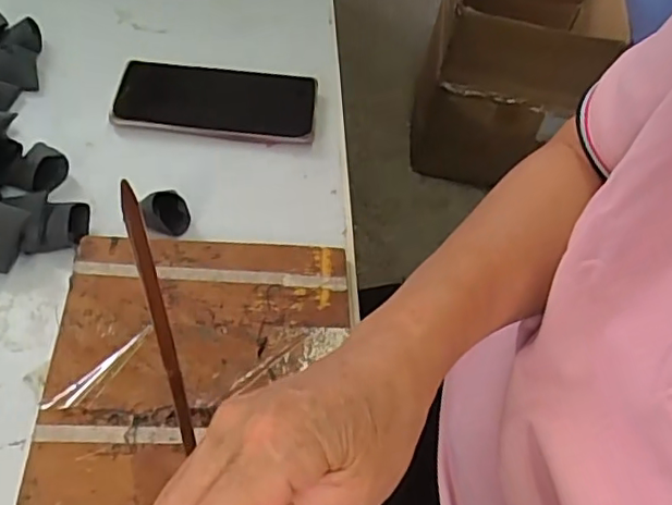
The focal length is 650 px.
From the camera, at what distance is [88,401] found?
0.367 meters

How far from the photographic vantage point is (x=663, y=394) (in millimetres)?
260

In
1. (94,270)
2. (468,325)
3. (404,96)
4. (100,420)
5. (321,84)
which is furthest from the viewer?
(404,96)

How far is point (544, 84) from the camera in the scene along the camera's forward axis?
1324mm

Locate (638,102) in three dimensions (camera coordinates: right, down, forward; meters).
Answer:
(0.147, -0.073, 0.320)

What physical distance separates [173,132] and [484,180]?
1087mm

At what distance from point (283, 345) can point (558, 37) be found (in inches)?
43.51

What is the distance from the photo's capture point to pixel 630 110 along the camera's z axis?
32.5 cm

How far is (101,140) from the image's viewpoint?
1.630 ft

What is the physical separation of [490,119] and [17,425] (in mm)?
1188

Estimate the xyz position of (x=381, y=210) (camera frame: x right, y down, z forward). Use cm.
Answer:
(10.4, -9.6, 148.5)

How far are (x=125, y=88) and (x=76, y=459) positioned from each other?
1.014ft

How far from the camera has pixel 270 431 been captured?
212mm

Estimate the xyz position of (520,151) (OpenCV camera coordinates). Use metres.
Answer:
(0.396, -0.217, 1.412)

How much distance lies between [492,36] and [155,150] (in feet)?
3.116

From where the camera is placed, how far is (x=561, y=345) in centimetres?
31.9

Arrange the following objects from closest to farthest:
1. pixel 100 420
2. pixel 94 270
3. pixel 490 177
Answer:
pixel 100 420 → pixel 94 270 → pixel 490 177

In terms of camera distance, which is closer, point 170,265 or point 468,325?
point 468,325

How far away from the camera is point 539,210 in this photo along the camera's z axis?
13.30 inches

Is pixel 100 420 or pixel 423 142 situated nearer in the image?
pixel 100 420

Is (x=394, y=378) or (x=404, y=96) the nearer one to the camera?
(x=394, y=378)

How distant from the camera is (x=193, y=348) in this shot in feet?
1.294

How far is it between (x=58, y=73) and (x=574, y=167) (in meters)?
0.430
